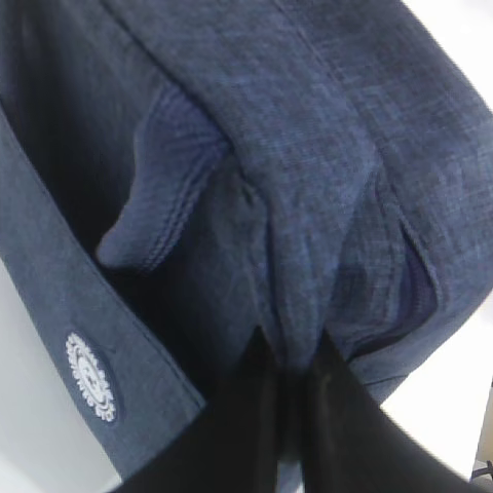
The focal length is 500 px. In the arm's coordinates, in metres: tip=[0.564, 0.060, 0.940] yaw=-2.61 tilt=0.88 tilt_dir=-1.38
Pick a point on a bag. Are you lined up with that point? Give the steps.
Bag: pixel (201, 172)
Where the gripper would land if lowered vertically: (163, 421)
Offset right in the image ≈ -0.030 m, after correcting for the viewing angle (in raw pixels, the point is right of the landing spot)
Offset up in the image ≈ 0.030 m
Image right, in the arm's axes = (cos(yaw), sin(yaw)) = (cos(-2.61), sin(-2.61)) = (-0.862, -0.507)
Image up, in the arm's axes = (-sin(yaw), cos(yaw)) = (0.507, -0.862)
Move = offset right · image right + offset up · image up = -0.030 · (-0.862, -0.507) + 0.030 · (0.507, -0.862) = (0.041, -0.011) m
Goal = tip + move = (0.564, 0.060) + (0.041, -0.011) = (0.605, 0.049) m
Distance to move = √(0.041² + (-0.011)²) = 0.042 m
Lined up (within 0.02 m)? 0.042 ≥ 0.02, so no
